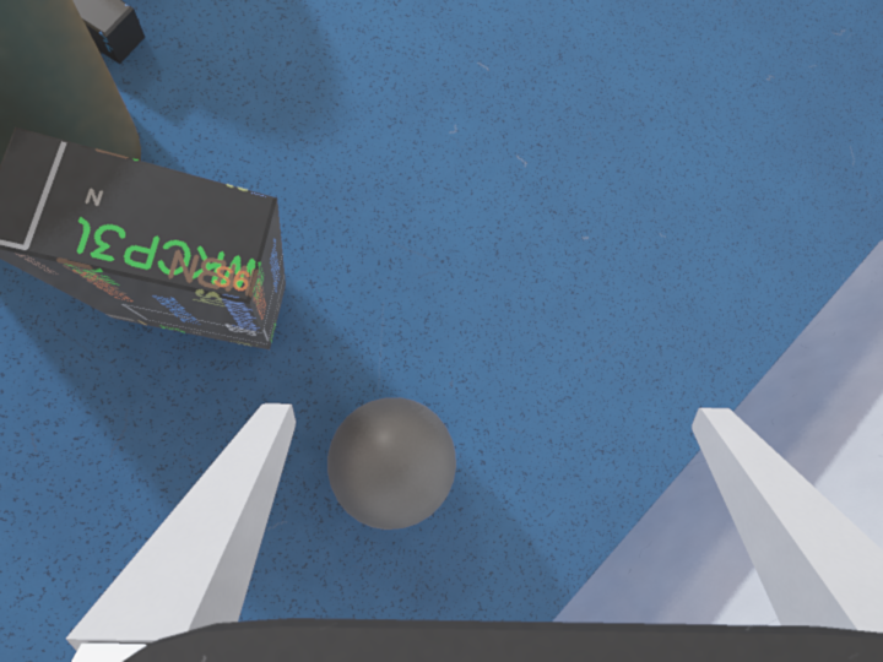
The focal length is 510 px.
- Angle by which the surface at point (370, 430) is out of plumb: 47°
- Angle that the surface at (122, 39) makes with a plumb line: 0°
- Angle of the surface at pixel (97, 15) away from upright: 90°
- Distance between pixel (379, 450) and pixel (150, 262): 80 mm
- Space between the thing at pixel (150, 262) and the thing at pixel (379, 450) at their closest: 36 mm
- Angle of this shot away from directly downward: 18°
